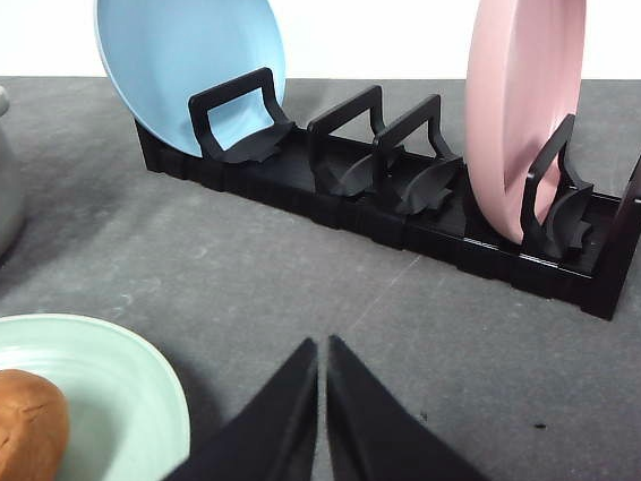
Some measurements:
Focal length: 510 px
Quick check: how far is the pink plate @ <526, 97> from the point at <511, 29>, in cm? 13.7
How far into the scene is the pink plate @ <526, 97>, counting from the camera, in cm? 36.0
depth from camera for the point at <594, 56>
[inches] 25.4
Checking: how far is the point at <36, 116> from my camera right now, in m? 0.630
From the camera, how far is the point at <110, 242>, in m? 0.387
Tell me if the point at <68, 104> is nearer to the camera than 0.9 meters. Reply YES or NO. YES
